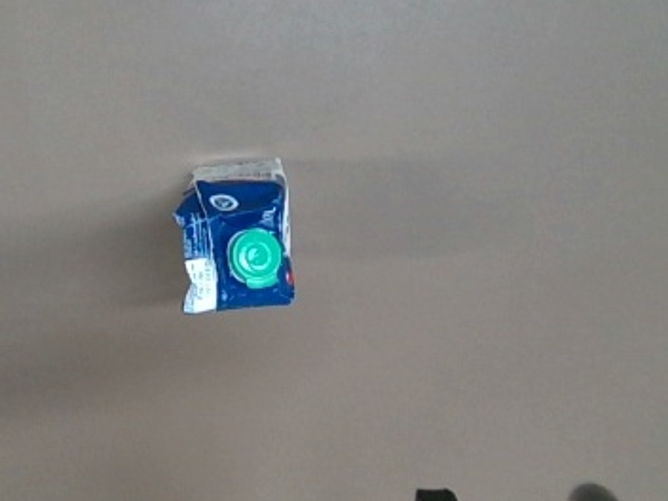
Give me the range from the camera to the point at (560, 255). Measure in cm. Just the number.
68.3
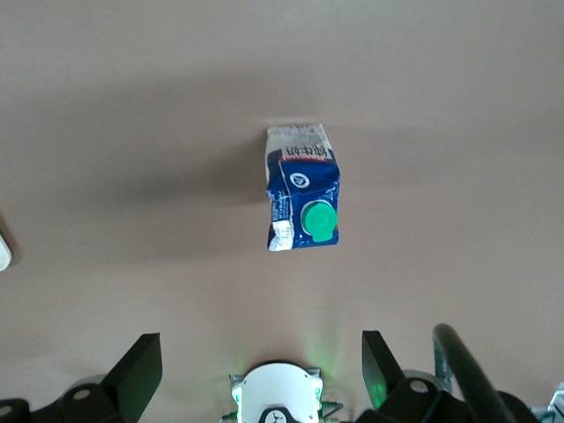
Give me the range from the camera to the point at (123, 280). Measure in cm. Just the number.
57.4
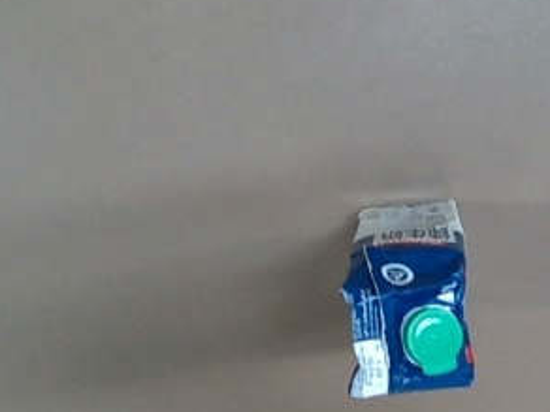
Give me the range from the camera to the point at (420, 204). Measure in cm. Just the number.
56.5
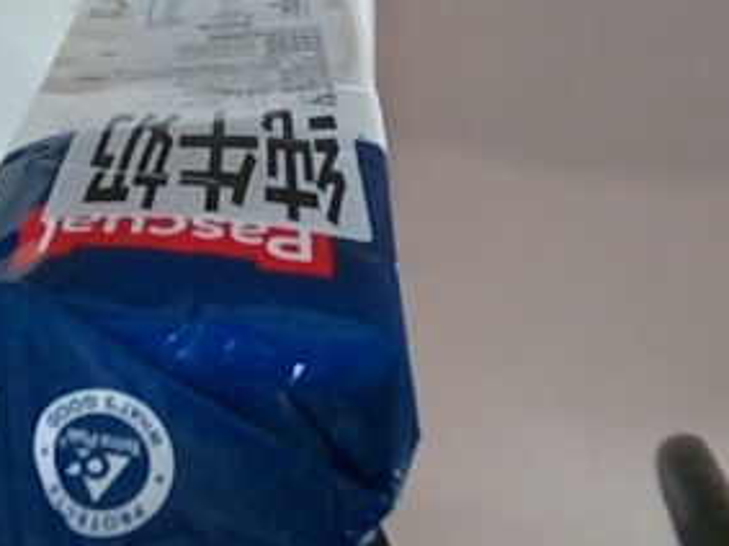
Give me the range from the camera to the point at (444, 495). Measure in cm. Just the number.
50.2
